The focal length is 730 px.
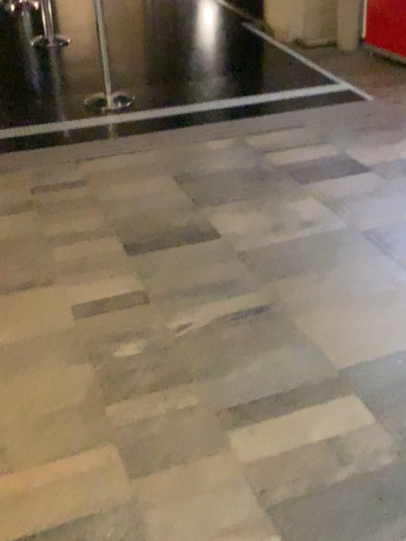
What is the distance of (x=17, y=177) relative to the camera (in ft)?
13.6

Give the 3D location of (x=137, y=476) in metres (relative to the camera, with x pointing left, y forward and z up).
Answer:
(0.18, 2.11, -0.57)

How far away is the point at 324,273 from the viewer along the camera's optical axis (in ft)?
9.95

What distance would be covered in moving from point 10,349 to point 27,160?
201 cm

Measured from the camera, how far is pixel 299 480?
205cm

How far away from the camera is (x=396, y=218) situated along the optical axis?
136 inches

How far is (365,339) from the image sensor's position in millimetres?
2613

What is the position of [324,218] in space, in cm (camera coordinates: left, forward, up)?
(-59, 349, 25)

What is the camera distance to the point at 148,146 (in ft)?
14.9

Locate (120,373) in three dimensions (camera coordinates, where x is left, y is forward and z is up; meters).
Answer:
(0.28, 2.53, -0.35)

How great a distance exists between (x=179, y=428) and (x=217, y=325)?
0.57 m

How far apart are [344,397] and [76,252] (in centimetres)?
149

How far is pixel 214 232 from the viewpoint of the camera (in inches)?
135

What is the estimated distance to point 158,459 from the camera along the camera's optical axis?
2.16 m

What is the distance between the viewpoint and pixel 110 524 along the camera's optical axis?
1.96 metres
